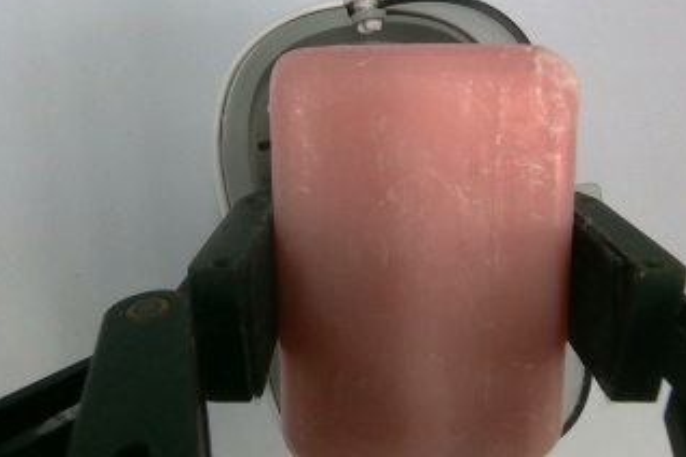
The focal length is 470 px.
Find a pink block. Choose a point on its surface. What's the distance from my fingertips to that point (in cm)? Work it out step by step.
Where the fingertips would meet: at (413, 225), depth ≈ 11.2 cm
Pink block: at (423, 130), depth ≈ 7.5 cm
Ahead = object depth − fingertip depth = 7.5 − 11.2 = -3.7 cm
Right of the fingertips ≈ -0.1 cm
Down from the fingertips ≈ -1.7 cm
Total distance = √(ahead² + right² + down²) = √((-3.7)² + (-0.1)² + (-1.7)²) = 4.1 cm
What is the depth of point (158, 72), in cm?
15.7
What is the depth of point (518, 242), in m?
0.08
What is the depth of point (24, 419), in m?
0.06
